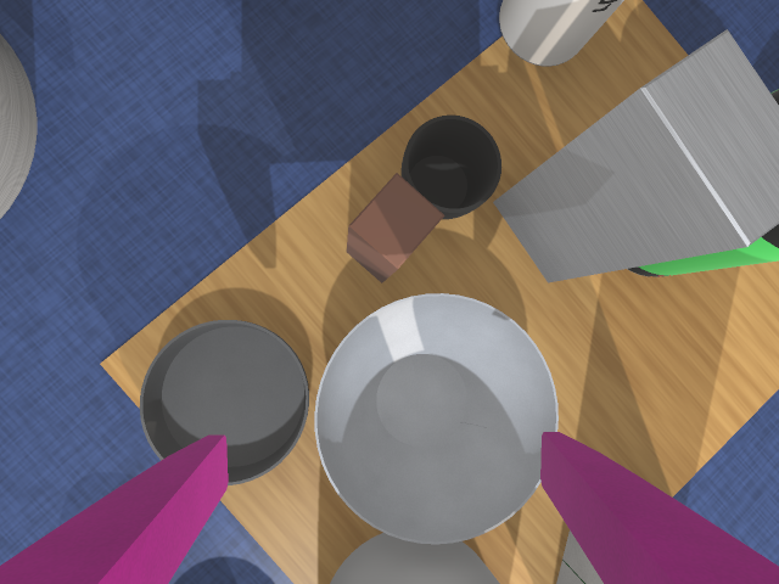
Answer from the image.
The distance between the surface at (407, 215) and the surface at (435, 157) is 88 millimeters.
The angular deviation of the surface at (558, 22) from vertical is 0 degrees.
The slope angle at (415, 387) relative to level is 0 degrees.
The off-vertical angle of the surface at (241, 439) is 90 degrees.
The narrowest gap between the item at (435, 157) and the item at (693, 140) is 10 millimeters.
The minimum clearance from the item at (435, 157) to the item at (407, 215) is 8 millimeters.
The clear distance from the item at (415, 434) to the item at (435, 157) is 39 millimeters.
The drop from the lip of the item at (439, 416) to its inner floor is 46 millimeters.
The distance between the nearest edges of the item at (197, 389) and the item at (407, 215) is 56 millimeters.
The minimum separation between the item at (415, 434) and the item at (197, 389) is 14 millimeters.
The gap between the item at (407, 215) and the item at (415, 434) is 12 millimeters.
